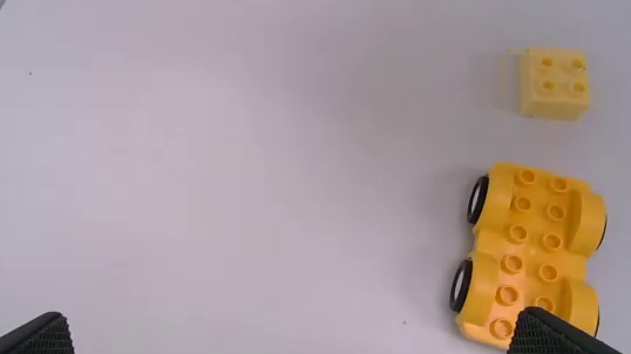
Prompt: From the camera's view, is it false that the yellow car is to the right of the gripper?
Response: No

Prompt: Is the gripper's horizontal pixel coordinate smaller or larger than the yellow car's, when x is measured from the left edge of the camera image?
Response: Smaller

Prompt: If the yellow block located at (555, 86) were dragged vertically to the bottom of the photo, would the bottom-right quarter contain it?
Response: Yes

